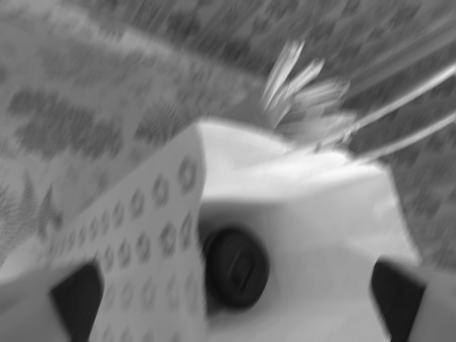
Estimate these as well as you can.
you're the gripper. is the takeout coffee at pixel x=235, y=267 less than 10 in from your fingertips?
yep
